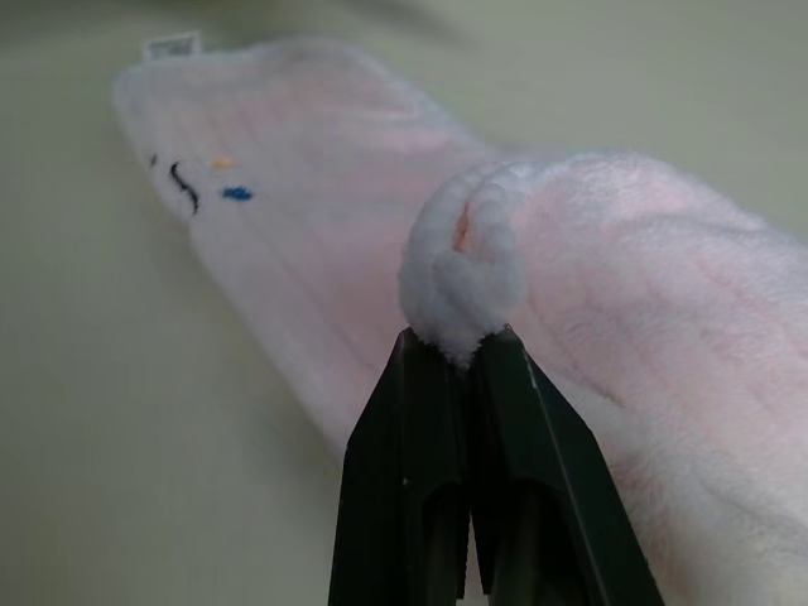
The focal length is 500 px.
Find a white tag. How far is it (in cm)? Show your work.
Location: (181, 44)
Edges: (141, 50), (201, 42)
Size in pixels = √((201 − 141)² + (50 − 42)²) = 61 px
True size ≈ 2.8 cm
Depth = focal length × true size ÷ size in pixels = 500 × 2.8 ÷ 61 = 23.0 cm
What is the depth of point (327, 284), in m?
0.15
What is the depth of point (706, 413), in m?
0.10
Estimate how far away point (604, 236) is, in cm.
11.7
